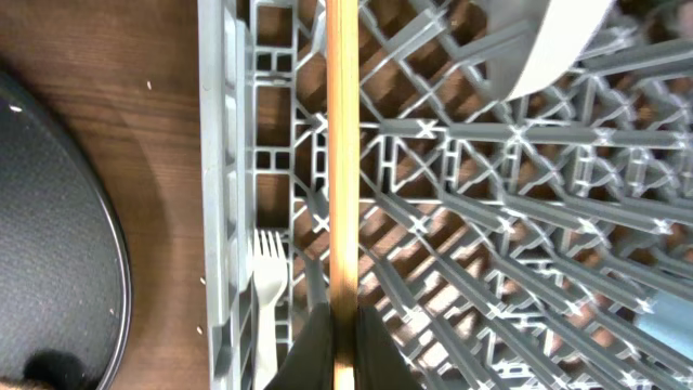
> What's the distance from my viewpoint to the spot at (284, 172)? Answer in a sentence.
The range from the camera to the spot at (284, 172) is 10in.
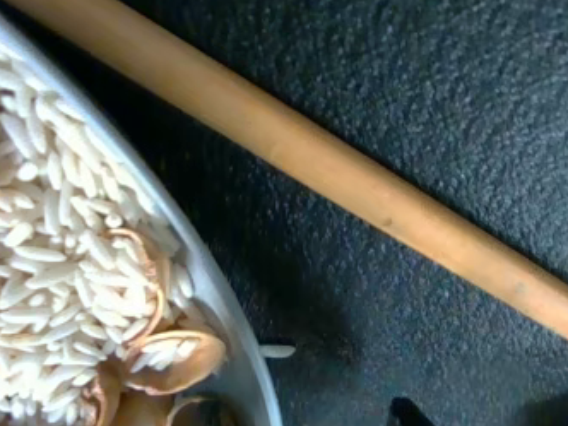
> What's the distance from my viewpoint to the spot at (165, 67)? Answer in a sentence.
The range from the camera to the spot at (165, 67) is 3in.
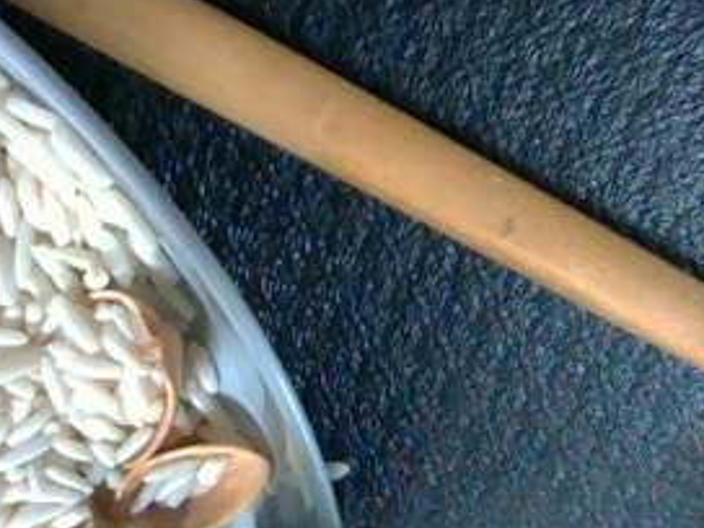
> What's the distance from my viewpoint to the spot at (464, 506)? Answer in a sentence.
The range from the camera to the spot at (464, 506) is 4in.
